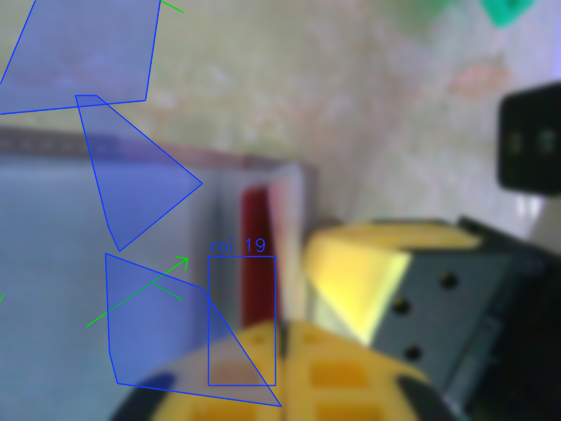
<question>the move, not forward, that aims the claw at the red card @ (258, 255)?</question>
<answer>left 0.009 meters, up 0.004 meters</answer>
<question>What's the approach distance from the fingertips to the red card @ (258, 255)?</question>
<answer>0.024 meters</answer>
